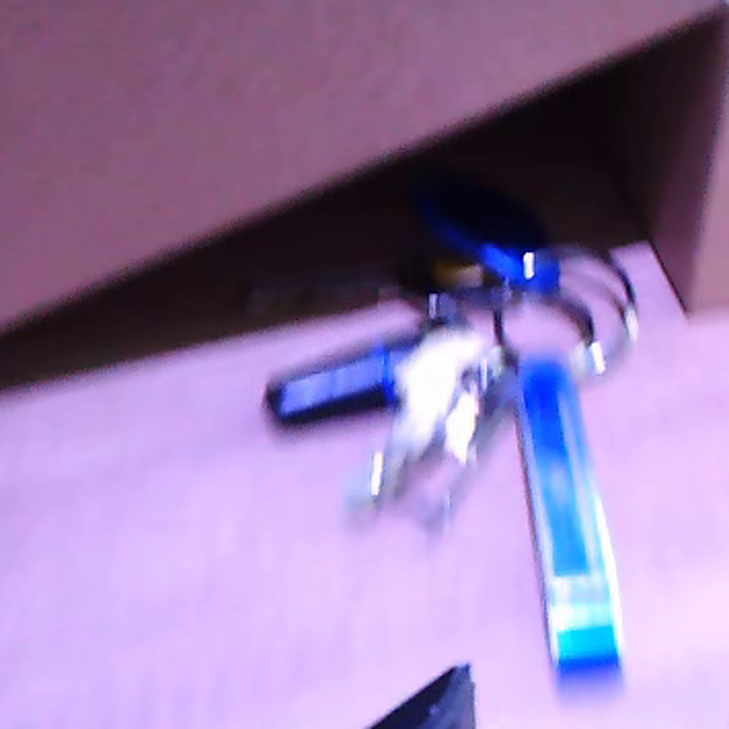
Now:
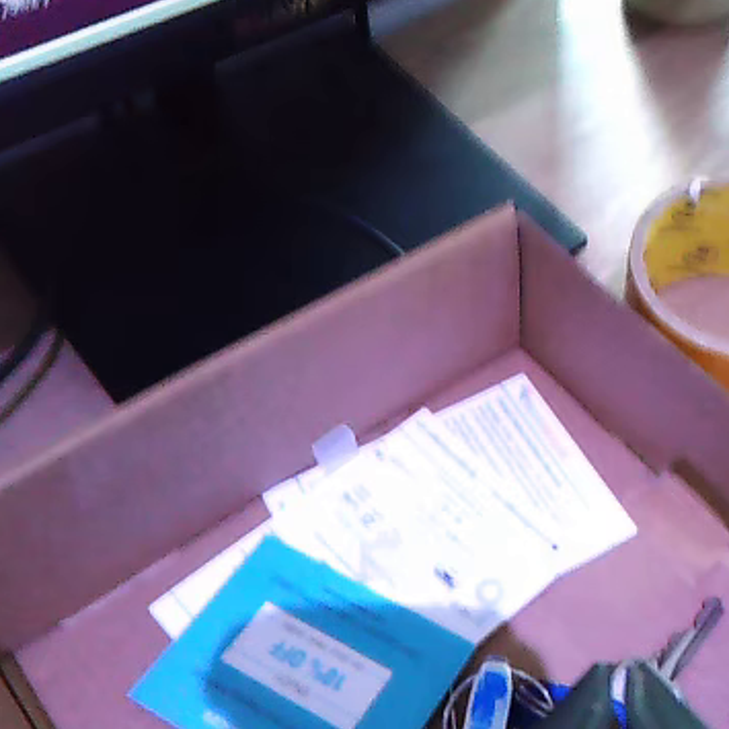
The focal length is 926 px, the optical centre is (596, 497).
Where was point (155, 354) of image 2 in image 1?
out of view
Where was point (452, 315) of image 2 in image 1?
out of view
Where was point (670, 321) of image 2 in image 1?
out of view
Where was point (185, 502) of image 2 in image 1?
out of view
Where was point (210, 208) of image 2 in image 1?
out of view
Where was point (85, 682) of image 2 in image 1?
out of view
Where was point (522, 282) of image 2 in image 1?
out of view
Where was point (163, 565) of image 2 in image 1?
out of view
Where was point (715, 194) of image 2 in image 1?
out of view
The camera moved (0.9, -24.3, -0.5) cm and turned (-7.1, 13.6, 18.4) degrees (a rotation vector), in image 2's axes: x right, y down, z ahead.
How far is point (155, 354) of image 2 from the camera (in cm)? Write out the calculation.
Match in image 1: out of view, so can't triangulate
Depth ≈ 32.8 cm
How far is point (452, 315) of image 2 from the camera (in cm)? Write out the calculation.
Match in image 1: out of view, so can't triangulate
Depth ≈ 30.3 cm
